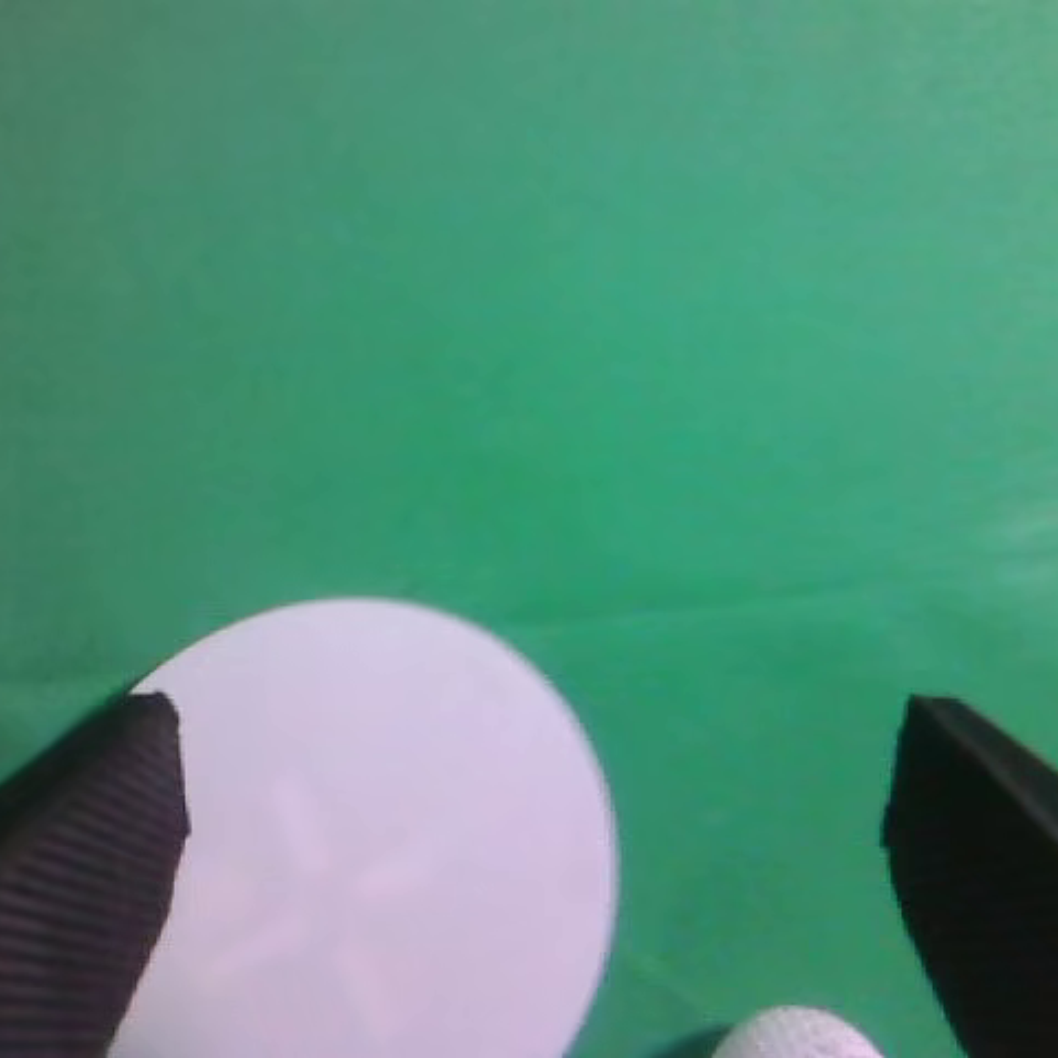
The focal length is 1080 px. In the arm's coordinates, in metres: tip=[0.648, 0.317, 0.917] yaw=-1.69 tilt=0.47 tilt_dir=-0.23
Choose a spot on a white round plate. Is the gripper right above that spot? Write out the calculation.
White round plate: at (384, 836)
Where the gripper would land: (510, 697)
Gap right in the image ≈ -0.025 m
Gap up in the image ≈ -0.027 m
Image right, in the arm's axes = (cos(yaw), sin(yaw)) = (cos(-1.69), sin(-1.69)) = (-0.119, -0.993)
Image up, in the arm's axes = (-sin(yaw), cos(yaw)) = (0.993, -0.119)
Move = gap right × image right + gap up × image up = -0.025 × (-0.119, -0.993) + (-0.027) × (0.993, -0.119) = (-0.024, 0.028) m
Target = tip + move = (0.648, 0.317) + (-0.024, 0.028) = (0.624, 0.345) m
Distance to move = √((-0.024)² + 0.028²) = 0.037 m
Lined up (within 0.02 m)? 0.037 ≥ 0.02, so no
